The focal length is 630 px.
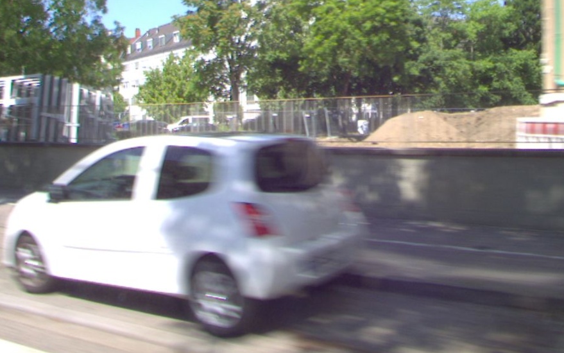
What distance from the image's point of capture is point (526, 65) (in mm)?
65568

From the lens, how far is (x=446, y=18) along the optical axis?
6374cm

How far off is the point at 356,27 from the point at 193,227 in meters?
39.5

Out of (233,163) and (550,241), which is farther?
(550,241)

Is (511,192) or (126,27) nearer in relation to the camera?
(511,192)

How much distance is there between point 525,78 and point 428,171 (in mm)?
62033

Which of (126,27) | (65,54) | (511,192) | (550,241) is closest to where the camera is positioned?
(550,241)

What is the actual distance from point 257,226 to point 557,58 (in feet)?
45.1

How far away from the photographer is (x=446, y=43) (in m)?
67.2

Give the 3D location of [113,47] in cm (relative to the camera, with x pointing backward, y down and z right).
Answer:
(-3746, -737, -996)

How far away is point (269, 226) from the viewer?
15.7 ft

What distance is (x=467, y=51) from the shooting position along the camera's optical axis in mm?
66733

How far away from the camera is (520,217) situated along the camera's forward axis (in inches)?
315

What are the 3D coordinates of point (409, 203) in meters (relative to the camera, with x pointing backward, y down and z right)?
(-8.86, 0.37, 1.79)

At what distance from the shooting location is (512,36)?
6574 cm

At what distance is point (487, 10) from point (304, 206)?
62704mm

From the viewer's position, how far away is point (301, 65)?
136ft

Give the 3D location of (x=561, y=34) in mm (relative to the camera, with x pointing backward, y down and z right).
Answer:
(-15804, -3530, 7269)

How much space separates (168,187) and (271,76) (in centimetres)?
4399

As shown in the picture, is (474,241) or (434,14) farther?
(434,14)

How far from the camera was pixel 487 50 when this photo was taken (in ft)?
213

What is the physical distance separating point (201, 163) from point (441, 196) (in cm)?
461

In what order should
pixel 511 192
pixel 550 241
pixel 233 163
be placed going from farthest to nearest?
pixel 511 192 → pixel 550 241 → pixel 233 163
